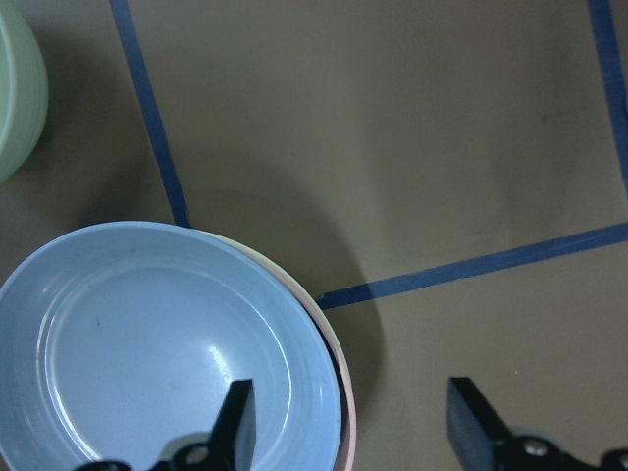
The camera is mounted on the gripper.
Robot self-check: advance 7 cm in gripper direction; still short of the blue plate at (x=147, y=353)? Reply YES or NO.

YES.

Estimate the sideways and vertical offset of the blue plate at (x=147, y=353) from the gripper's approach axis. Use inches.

left 4.5, down 0.9

